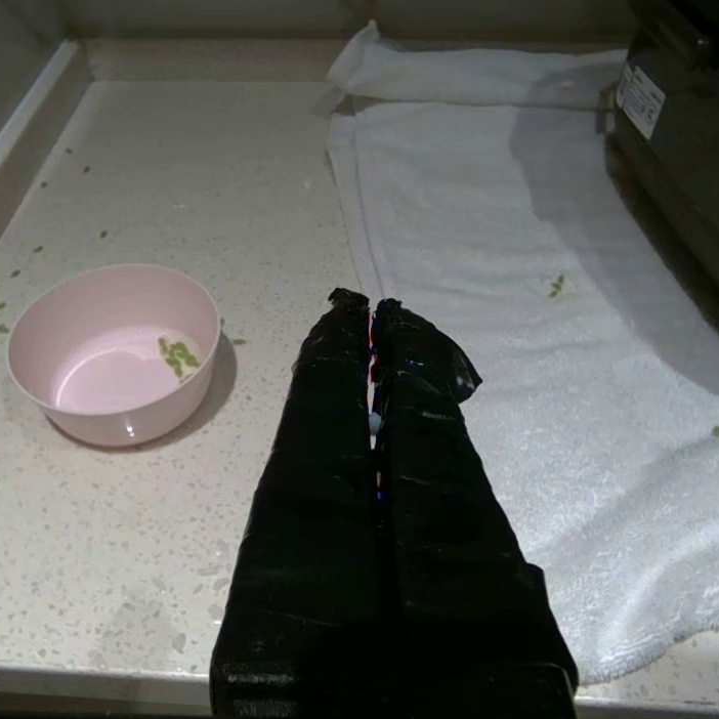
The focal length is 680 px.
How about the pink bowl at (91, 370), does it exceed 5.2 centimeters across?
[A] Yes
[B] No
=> A
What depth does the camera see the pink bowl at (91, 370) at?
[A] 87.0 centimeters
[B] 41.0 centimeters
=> B
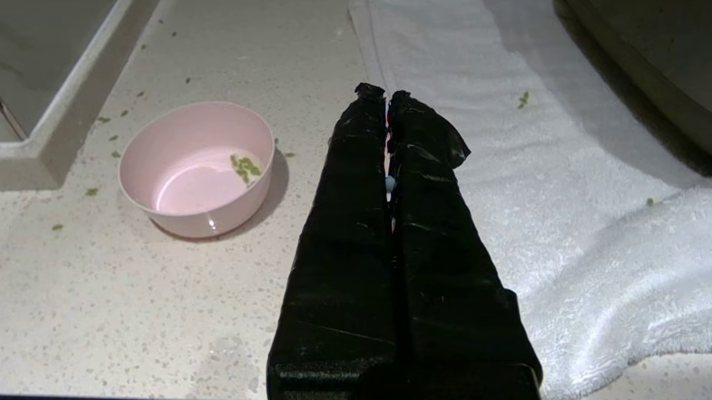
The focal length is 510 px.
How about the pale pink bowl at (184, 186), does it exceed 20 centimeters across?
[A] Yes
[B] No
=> B
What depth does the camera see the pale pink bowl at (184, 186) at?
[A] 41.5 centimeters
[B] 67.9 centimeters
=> A
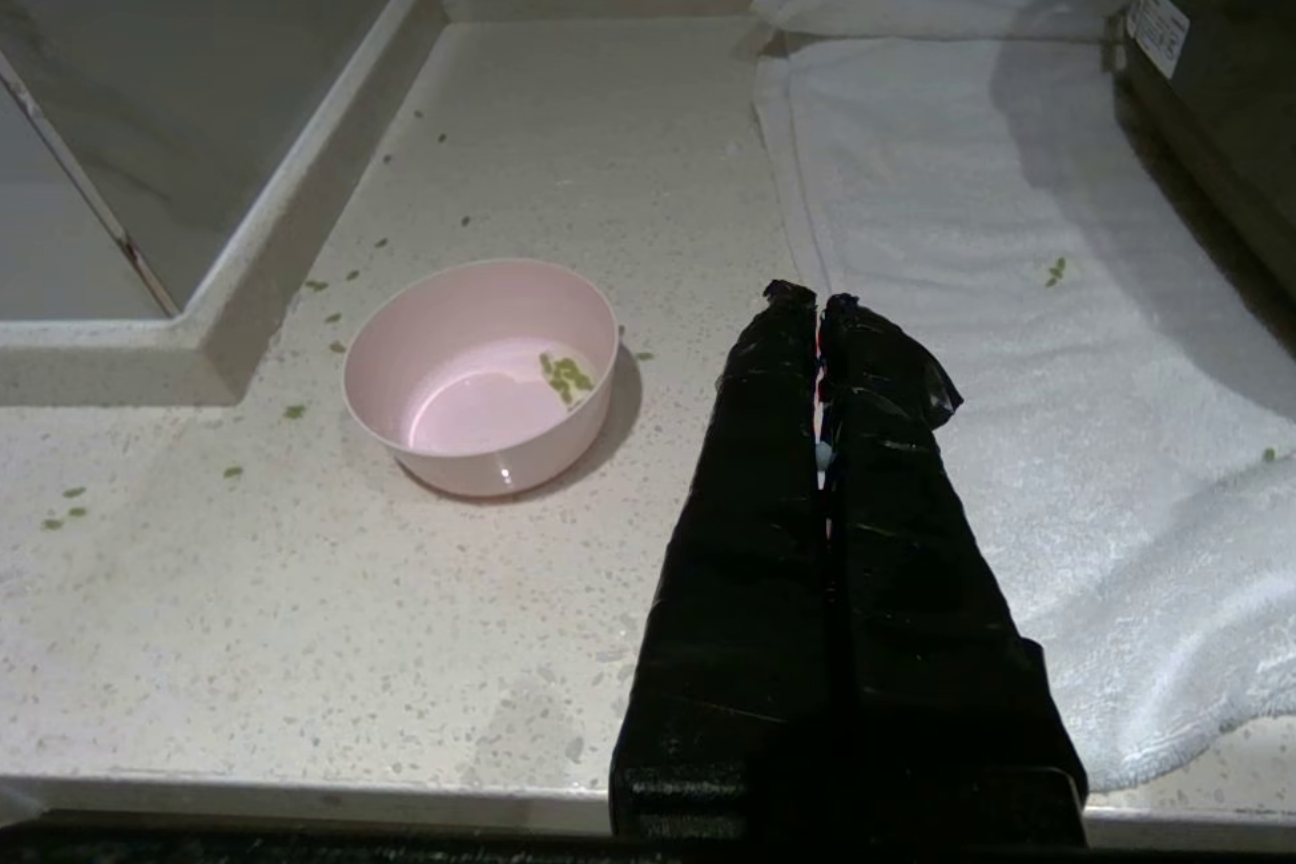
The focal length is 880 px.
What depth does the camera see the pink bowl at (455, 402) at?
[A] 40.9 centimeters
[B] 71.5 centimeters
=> A
